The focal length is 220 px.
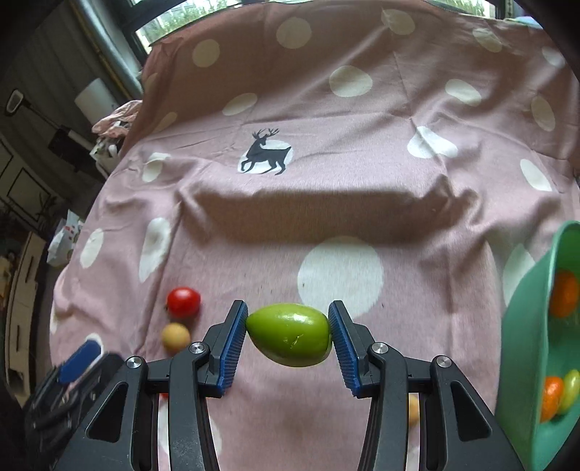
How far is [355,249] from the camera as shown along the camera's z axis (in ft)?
0.589

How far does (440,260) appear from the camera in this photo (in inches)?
5.64

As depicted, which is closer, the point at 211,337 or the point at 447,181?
the point at 211,337

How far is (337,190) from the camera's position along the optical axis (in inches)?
6.75

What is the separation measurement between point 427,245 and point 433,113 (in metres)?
0.204

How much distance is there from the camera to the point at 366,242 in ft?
0.588

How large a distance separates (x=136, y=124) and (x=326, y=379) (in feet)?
2.013

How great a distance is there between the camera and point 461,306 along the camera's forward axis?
123 millimetres

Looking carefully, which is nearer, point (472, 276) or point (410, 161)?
point (472, 276)

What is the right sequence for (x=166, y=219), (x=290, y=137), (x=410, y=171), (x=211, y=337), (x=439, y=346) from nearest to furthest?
(x=211, y=337) < (x=439, y=346) < (x=410, y=171) < (x=166, y=219) < (x=290, y=137)

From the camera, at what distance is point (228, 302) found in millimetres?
183

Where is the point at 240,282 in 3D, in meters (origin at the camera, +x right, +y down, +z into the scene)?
(-0.042, 0.029, 0.189)

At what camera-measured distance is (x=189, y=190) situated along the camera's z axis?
206 millimetres

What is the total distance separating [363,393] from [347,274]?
0.380 ft

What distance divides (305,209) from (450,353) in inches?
6.28

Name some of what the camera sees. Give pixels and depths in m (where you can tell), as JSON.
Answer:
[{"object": "green oval fruit", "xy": [290, 333], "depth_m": 0.097}, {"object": "green bowl", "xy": [525, 326]}]

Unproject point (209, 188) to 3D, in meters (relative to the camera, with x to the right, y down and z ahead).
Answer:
(-0.077, -0.058, 0.200)

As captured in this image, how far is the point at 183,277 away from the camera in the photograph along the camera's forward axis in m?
0.196
